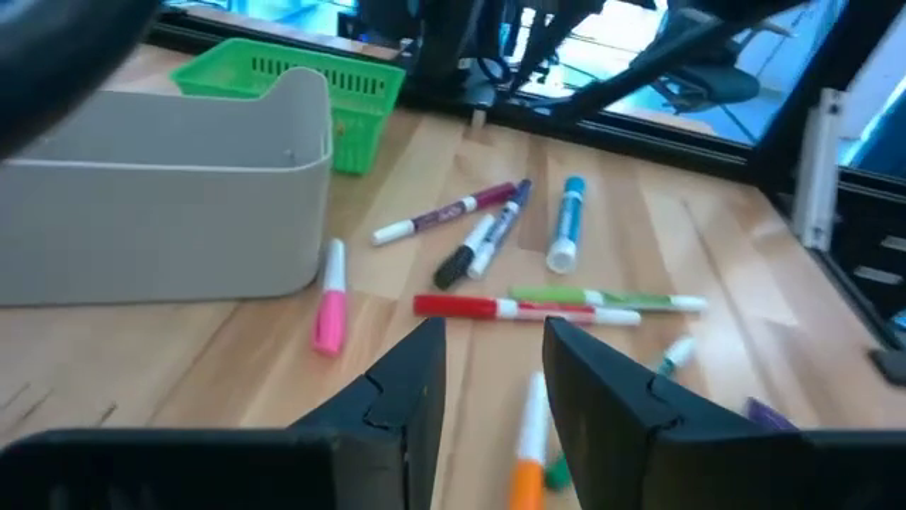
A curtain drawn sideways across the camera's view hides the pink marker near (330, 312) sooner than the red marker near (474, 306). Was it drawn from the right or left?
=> Left.
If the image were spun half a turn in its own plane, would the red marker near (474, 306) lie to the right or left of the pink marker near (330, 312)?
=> Left.
